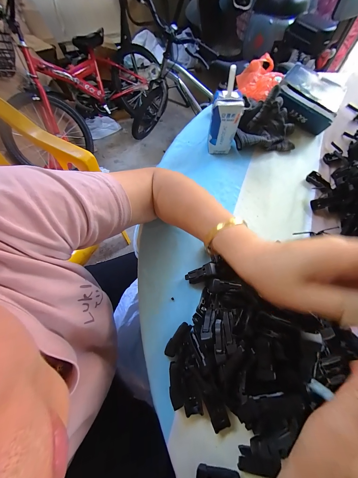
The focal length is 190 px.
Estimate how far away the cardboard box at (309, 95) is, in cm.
45.5
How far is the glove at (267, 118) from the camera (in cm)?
40.0
